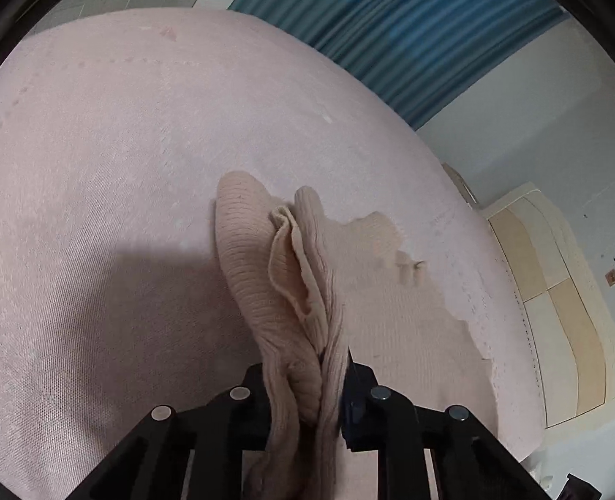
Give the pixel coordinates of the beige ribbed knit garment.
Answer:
(270,279)

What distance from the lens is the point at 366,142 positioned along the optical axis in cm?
52.4

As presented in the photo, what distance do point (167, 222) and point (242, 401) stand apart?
130 mm

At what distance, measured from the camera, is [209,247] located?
0.17 m

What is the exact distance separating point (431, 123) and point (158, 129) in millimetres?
2244

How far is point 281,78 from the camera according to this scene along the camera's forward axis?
45.9cm

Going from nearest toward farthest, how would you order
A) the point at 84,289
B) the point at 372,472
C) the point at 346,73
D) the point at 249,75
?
the point at 84,289 < the point at 372,472 < the point at 249,75 < the point at 346,73

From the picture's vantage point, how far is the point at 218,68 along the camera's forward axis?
1.090 ft

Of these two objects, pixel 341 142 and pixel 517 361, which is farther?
pixel 517 361

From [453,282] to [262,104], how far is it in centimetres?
44.5

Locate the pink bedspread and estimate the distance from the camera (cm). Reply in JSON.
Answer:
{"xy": [101, 173], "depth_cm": 13.7}

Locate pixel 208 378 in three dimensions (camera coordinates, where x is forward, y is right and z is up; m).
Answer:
(0.121, -0.054, -0.068)

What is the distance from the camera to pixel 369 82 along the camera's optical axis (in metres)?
1.70

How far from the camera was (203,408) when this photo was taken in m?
0.06

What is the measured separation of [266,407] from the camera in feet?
0.23

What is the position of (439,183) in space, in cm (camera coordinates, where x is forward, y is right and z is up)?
(89.9, 50.6, 27.0)

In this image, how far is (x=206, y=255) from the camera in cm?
16.0

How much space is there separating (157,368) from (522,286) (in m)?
1.75

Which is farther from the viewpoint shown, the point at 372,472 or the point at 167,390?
the point at 372,472
